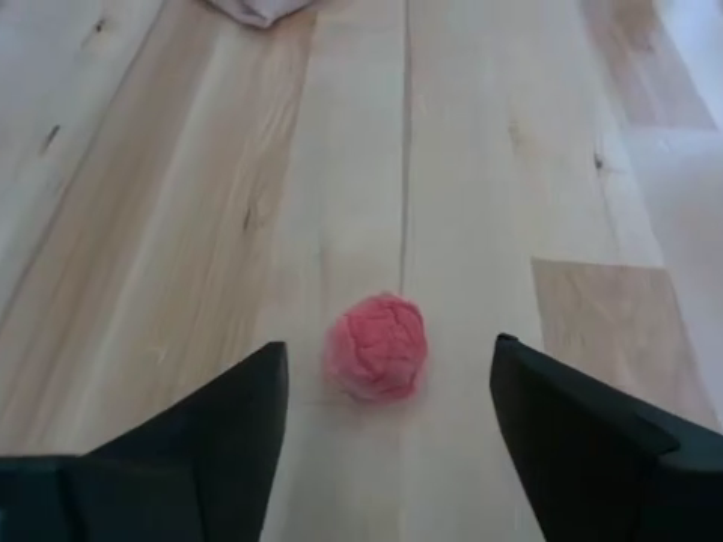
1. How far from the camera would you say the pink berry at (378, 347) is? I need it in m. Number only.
0.129
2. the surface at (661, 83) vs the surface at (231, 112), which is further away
surface at (661, 83)
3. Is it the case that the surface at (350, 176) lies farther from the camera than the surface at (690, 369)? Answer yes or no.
yes
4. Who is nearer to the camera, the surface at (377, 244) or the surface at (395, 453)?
surface at (395, 453)
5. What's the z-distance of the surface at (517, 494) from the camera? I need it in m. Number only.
0.125
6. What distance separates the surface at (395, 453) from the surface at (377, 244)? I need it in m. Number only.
0.068
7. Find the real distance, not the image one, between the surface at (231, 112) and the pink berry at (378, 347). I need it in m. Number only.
0.125
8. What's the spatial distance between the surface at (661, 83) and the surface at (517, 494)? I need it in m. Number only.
0.202
